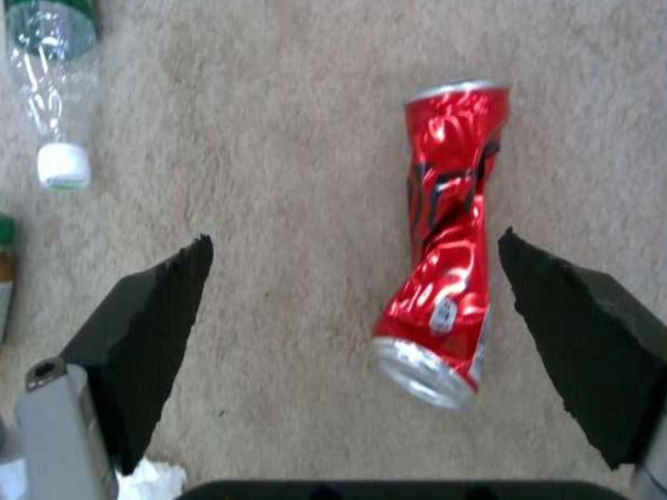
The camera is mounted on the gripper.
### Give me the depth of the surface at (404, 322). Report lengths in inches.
roughly 6.9 in

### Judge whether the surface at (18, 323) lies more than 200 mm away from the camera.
yes

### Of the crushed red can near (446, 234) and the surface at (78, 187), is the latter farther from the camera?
yes

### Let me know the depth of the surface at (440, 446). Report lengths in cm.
roughly 20.9 cm

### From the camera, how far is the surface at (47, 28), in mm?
roughly 264 mm

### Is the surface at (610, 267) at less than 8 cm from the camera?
no

